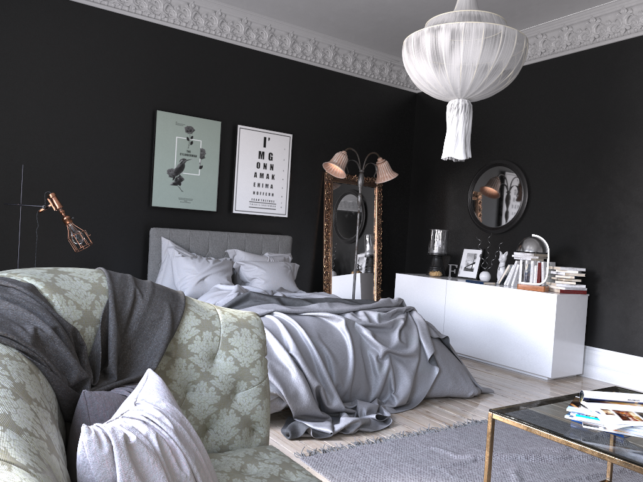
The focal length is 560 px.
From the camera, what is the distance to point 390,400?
4.37 meters

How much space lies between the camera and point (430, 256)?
790 centimetres

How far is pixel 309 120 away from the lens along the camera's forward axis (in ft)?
23.7

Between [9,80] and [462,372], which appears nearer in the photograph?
[462,372]

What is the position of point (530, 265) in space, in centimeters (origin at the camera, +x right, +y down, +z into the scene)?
(232, 14, 617)

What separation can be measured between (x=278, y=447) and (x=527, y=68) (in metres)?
5.45

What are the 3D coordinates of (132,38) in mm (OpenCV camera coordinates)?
(-2015, -2282, 5946)

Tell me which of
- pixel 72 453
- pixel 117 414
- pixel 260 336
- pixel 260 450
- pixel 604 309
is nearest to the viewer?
pixel 117 414

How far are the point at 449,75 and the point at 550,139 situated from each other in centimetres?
356

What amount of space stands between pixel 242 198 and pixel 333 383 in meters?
3.33

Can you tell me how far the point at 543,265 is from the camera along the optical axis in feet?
19.7

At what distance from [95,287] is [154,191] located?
14.2ft

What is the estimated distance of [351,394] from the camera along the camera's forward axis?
4203 millimetres

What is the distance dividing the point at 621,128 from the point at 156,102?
4.92 meters

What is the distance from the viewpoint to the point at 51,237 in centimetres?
561

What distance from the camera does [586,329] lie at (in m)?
5.94

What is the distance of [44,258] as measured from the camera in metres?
5.59

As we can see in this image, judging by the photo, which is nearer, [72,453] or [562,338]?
[72,453]

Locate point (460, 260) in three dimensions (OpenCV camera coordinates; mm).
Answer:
(1836, 106, 7347)

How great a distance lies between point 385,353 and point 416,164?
441cm

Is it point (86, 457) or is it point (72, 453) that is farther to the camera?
point (72, 453)

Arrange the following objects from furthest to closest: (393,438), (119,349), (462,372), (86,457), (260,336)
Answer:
(462,372) > (393,438) > (260,336) > (119,349) > (86,457)

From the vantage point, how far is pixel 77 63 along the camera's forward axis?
5.66m
